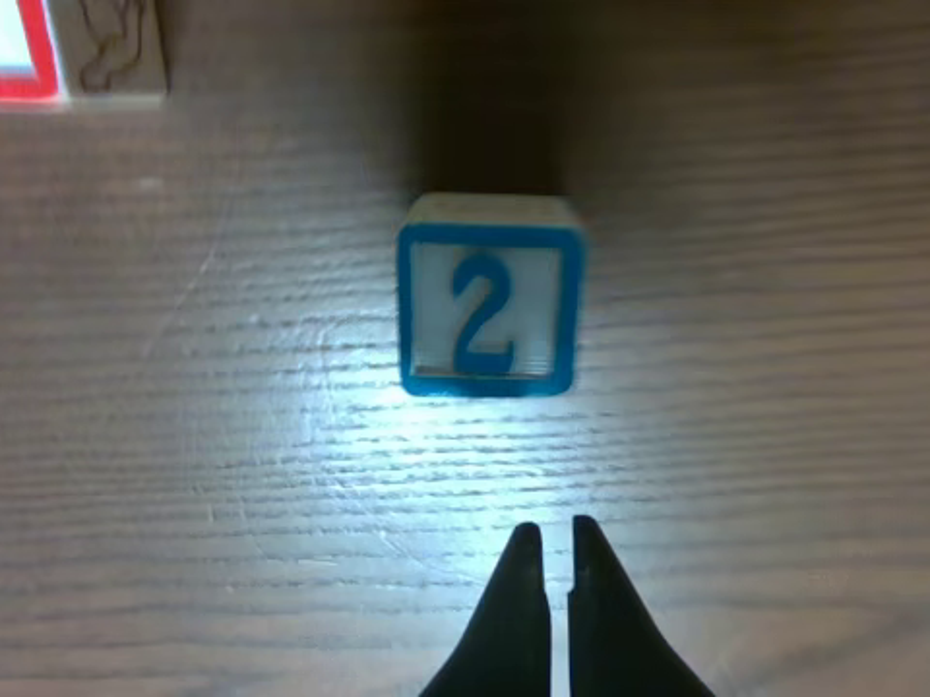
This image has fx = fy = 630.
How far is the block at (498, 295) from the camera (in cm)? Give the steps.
Real size ~ 2.9 cm
Opposite edges: (400, 295), (580, 295)
Size in pixels = 580 - 400 = 180 px
Depth = focal length * real size / size in pixels = 630 * 2.9 / 180 = 10.2 cm
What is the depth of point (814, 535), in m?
0.163
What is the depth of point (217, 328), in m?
0.131
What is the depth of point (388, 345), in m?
0.135
